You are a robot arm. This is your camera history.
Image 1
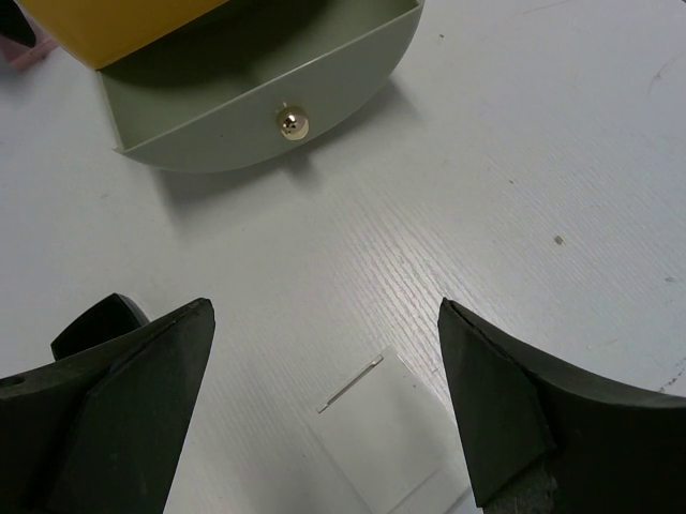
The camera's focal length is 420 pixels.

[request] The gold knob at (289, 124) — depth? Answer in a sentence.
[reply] Along the camera's viewing axis, the gold knob at (289, 124) is 28.9 cm out.
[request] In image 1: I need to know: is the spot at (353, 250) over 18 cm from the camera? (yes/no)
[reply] yes
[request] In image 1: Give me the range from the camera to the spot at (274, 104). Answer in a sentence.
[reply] The camera is separated from the spot at (274, 104) by 28.1 cm.
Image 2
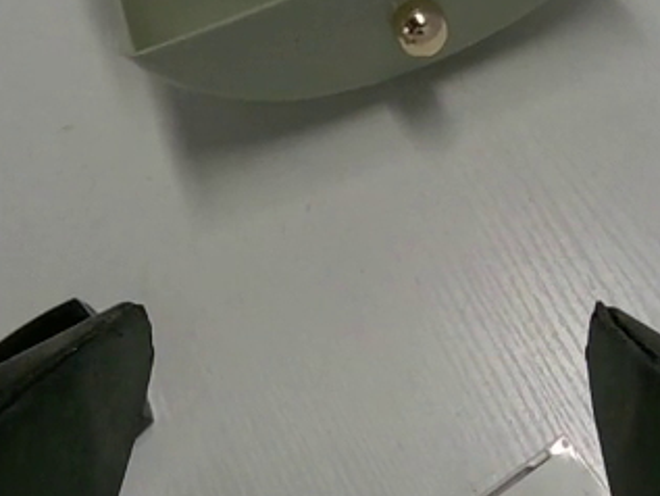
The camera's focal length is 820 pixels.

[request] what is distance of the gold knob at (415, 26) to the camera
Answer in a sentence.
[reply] The gold knob at (415, 26) appears at a camera distance of 32.2 cm.
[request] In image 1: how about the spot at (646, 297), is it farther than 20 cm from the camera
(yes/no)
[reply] yes
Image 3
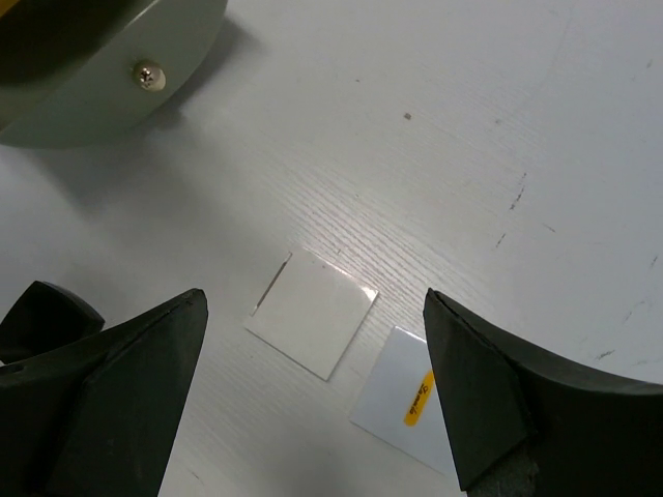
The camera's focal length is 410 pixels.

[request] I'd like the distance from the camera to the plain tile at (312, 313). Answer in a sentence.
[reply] The image puts the plain tile at (312, 313) at a depth of 31.0 cm.
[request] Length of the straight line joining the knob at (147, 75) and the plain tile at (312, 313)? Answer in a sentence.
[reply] The straight-line distance between the knob at (147, 75) and the plain tile at (312, 313) is 21.9 cm.
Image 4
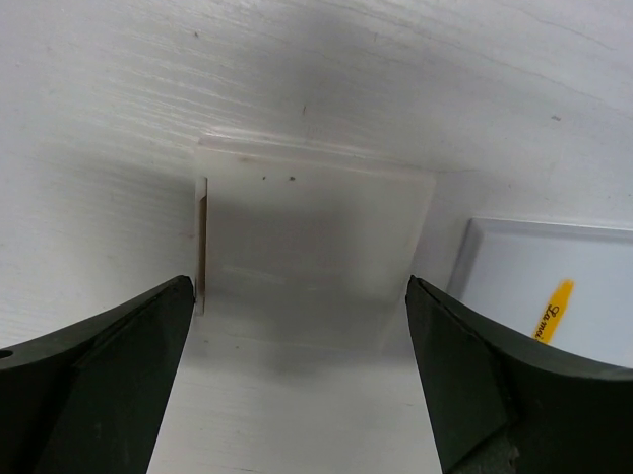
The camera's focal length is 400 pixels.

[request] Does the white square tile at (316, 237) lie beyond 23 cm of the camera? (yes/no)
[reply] no
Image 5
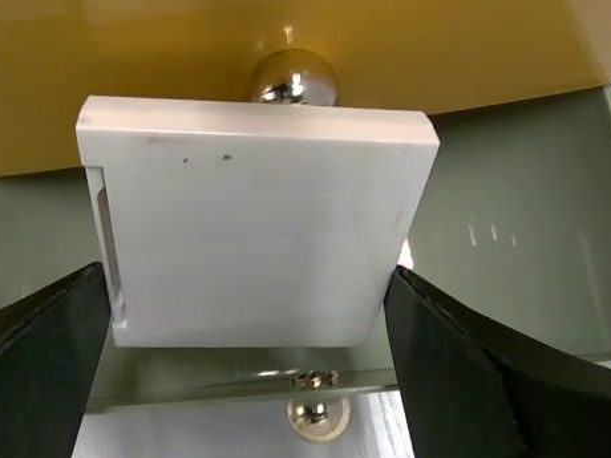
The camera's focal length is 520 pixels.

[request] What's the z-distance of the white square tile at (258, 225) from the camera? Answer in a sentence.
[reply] From where the picture was taken, the white square tile at (258, 225) is about 12.1 cm away.
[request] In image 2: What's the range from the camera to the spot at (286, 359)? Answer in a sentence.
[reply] The z-distance from the camera to the spot at (286, 359) is 34.8 cm.
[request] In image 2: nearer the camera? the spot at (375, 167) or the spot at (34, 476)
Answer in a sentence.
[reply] Of the spot at (375, 167) and the spot at (34, 476), the shallower in depth is the spot at (34, 476).
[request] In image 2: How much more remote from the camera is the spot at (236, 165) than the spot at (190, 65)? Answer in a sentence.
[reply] How much farther the spot at (236, 165) is than the spot at (190, 65) from the camera: 7.4 cm.
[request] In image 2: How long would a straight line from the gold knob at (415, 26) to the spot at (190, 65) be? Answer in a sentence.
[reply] Taking depth into account, the gold knob at (415, 26) and the spot at (190, 65) are 8.9 cm apart.
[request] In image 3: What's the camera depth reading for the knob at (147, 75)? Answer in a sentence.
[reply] Measured from the camera, the knob at (147, 75) is 30.3 cm away.
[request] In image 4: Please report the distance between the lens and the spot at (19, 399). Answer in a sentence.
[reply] From where the picture was taken, the spot at (19, 399) is about 6.2 cm away.
